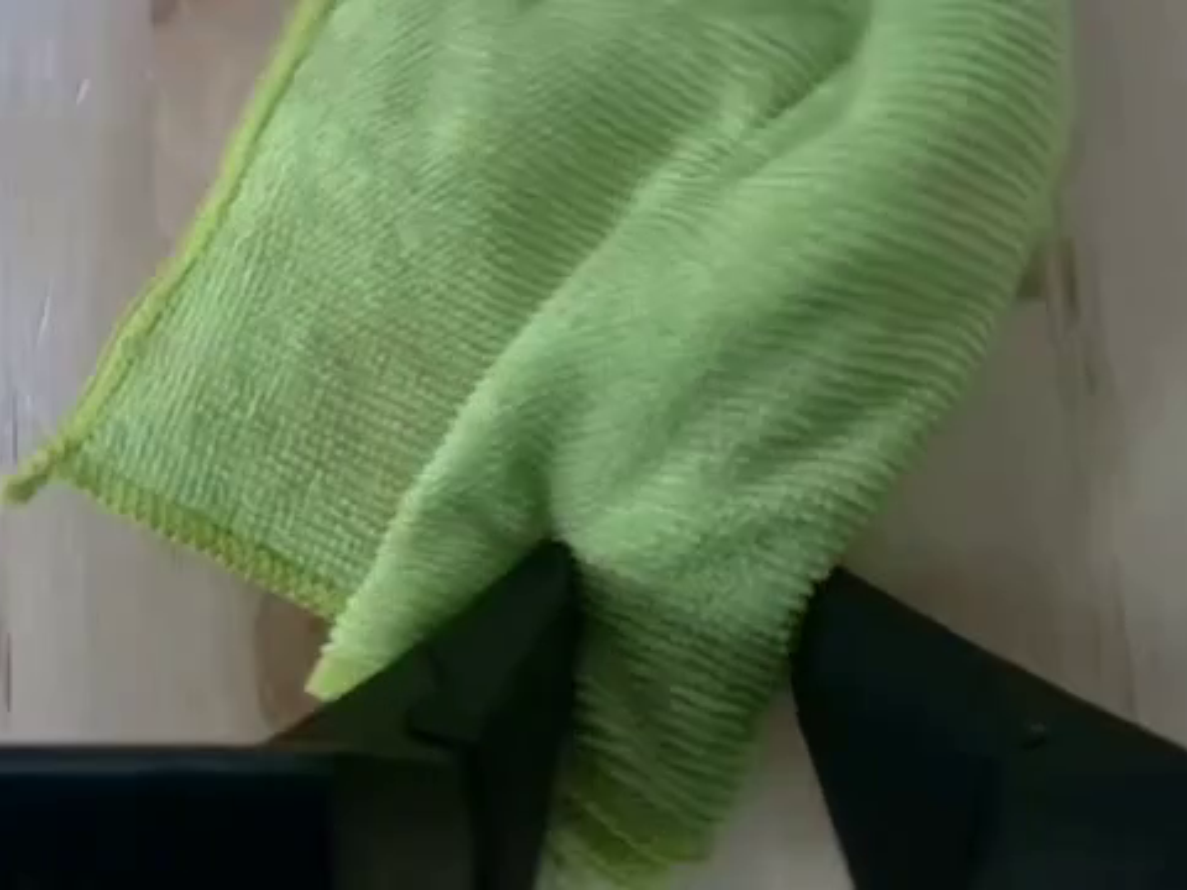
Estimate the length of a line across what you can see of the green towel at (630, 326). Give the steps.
Actual size ≈ 8.9 cm
Edge pixels: (257, 98), (888, 484)
Size in the image = sqrt((888 - 257)^2 + (484 - 98)^2) = 740 px
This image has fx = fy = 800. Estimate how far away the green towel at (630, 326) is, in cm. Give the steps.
Distance = focal length * actual size / size in the image = 800 * 8.9 / 740 = 9.6 cm
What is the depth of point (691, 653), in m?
0.091
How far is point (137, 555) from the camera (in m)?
0.098
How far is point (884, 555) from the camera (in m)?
0.094
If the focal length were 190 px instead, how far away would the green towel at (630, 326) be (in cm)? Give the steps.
Distance = focal length * actual size / size in the image = 190 * 8.9 / 740 = 2.3 cm
